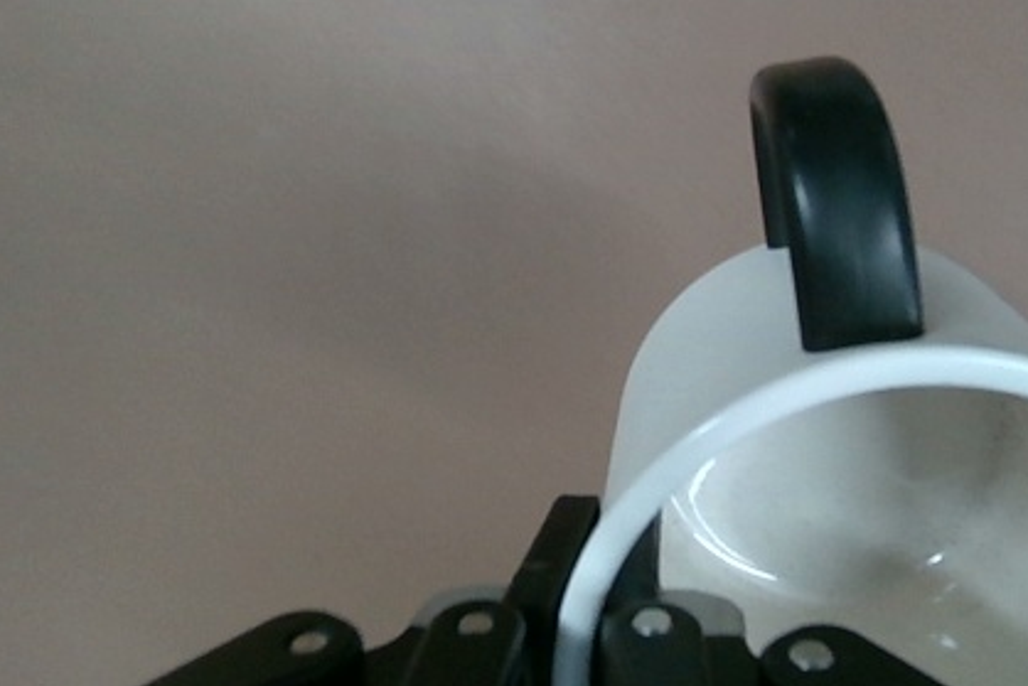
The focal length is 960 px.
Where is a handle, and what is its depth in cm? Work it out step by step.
Pixel: (832, 188)
Opposite edges: (813, 59), (855, 343)
Span in pixels = √((855 − 813)² + (343 − 59)²) = 287 px
True span ≈ 4.0 cm
Depth = focal length × true span / span in pixels = 960 × 4.0 / 287 = 13.4 cm
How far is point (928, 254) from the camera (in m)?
0.179
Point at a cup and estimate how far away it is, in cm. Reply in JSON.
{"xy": [859, 448], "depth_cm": 20.5}
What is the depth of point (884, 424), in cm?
20.4
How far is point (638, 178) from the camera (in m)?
0.438
